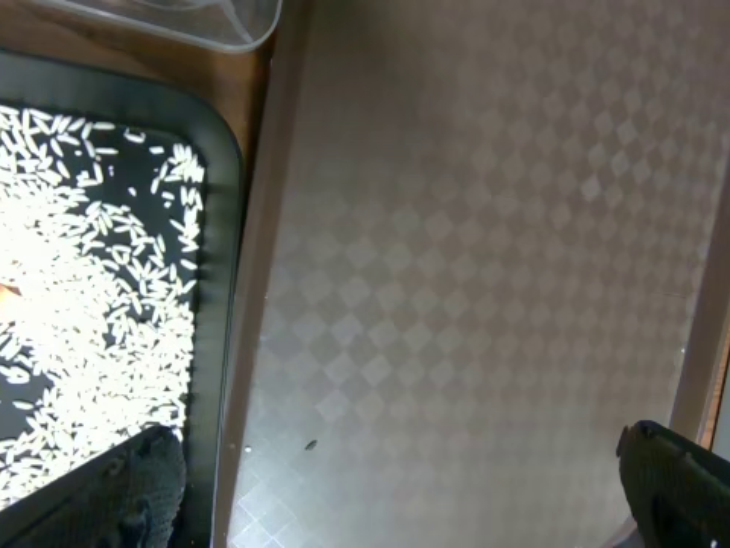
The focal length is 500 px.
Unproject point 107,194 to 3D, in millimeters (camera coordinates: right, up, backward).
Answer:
(-92, 29, -182)

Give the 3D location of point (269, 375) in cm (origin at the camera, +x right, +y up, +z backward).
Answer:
(-4.0, -4.3, -21.2)

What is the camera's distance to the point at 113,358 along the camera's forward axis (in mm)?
190

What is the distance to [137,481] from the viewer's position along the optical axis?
84mm

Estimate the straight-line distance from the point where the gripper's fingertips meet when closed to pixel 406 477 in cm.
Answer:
16.4

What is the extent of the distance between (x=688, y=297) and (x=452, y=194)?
0.615ft

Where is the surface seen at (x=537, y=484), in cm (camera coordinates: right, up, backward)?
(10.0, -12.1, -27.7)

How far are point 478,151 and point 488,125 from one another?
1.4cm

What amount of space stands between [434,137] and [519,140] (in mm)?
48

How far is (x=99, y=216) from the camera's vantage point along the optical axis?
0.182 m

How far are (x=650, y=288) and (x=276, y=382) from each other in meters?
0.227

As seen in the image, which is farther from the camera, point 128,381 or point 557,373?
point 557,373

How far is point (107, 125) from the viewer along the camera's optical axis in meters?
0.179

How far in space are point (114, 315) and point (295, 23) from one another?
0.132 meters

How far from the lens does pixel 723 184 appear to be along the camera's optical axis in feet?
0.982

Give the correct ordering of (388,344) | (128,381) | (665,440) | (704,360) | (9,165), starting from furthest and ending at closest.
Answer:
(704,360), (388,344), (128,381), (9,165), (665,440)

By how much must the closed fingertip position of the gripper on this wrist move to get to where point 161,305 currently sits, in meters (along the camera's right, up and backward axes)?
(-0.083, 0.022, -0.099)

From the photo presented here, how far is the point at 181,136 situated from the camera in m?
0.186

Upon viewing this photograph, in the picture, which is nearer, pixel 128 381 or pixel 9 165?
pixel 9 165

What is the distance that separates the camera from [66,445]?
18.8 centimetres

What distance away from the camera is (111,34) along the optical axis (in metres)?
0.177

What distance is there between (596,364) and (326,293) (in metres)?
0.172

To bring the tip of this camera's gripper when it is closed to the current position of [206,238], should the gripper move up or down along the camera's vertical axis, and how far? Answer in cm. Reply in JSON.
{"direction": "up", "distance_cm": 4.8}

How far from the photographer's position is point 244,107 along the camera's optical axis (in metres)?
0.195

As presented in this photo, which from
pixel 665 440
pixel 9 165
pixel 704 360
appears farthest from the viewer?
pixel 704 360

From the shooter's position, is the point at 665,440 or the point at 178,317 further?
the point at 178,317

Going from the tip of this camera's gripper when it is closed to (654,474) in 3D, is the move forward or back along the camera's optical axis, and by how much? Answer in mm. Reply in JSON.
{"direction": "back", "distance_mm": 20}
